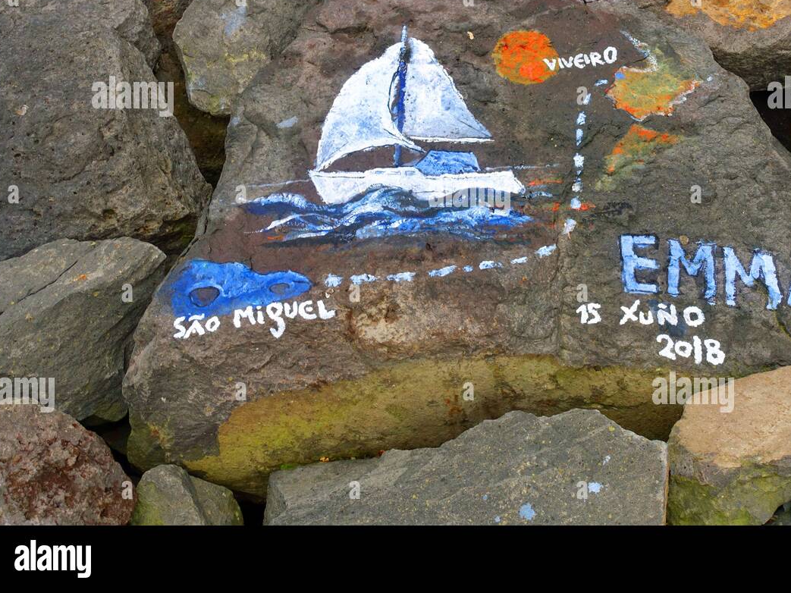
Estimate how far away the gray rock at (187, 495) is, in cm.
309.6
